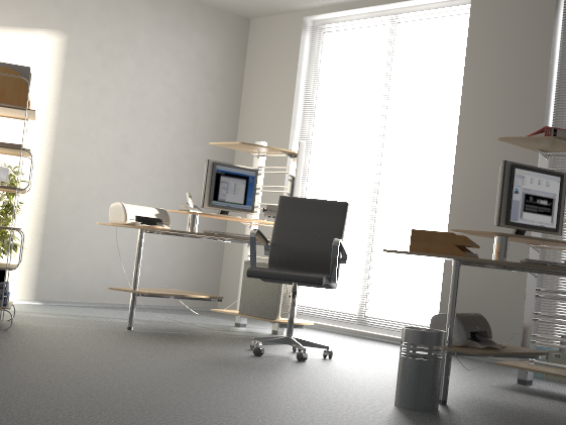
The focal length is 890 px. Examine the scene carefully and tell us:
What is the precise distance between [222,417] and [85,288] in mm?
4872

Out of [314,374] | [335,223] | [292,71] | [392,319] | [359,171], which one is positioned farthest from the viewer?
[292,71]

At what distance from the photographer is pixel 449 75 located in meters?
7.35

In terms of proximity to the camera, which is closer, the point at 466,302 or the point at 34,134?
the point at 466,302

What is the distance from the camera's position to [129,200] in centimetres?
840

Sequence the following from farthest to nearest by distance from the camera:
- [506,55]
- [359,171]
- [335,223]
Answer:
1. [359,171]
2. [506,55]
3. [335,223]

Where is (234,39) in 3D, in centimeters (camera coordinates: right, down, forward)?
(-48, -174, 913)

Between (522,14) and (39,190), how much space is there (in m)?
4.24

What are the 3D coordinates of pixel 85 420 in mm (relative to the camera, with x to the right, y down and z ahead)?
(-690, 730, 3220)

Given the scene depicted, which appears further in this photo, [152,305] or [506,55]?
[152,305]

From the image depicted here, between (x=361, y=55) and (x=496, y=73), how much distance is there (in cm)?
171

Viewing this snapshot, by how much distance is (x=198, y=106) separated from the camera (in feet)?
29.1

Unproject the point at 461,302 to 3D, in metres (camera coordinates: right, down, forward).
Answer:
(1.39, 0.70, 6.90)

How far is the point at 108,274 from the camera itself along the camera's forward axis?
8287 mm

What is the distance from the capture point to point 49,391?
3.73 meters

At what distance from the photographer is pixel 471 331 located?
4.50 meters

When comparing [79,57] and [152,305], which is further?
[152,305]

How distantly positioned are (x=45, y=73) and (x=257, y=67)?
2181 millimetres

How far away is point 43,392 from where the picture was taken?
3.70 meters

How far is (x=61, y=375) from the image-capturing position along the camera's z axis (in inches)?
164

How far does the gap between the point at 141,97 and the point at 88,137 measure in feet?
2.20

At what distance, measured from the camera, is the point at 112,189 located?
827 cm

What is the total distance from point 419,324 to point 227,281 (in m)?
2.45
